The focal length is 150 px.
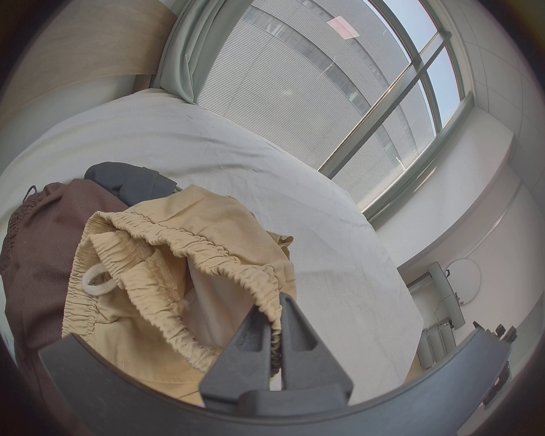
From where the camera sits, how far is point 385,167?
1423mm

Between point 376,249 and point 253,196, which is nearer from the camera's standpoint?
point 253,196

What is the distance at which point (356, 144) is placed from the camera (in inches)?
45.36

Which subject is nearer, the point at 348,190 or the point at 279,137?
the point at 279,137

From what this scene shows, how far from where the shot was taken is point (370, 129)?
3.433ft

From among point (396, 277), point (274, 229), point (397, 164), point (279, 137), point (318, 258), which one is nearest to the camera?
point (274, 229)

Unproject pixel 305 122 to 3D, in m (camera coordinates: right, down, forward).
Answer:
(0.276, -0.800, 1.078)

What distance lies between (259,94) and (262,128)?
0.846 ft

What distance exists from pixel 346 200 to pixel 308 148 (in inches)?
22.89

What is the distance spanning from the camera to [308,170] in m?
1.086

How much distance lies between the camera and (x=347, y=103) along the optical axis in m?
0.983

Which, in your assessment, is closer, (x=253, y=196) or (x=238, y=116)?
(x=253, y=196)

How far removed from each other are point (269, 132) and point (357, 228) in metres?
0.965

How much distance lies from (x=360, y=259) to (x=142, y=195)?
70.5cm

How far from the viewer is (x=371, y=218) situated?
5.935 feet

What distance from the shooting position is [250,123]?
3.298 feet

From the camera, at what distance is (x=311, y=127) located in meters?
1.117

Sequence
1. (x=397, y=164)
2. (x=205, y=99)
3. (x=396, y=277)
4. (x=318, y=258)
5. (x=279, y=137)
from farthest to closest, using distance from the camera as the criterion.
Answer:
(x=397, y=164) > (x=279, y=137) > (x=205, y=99) > (x=396, y=277) > (x=318, y=258)

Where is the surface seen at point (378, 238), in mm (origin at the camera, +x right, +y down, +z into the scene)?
(902, 171, 1077)

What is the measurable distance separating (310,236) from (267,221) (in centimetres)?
15.6

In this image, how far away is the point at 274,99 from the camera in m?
0.908

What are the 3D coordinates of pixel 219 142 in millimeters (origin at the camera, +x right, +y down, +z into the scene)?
(-200, -291, 506)

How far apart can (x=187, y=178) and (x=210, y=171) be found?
0.250ft
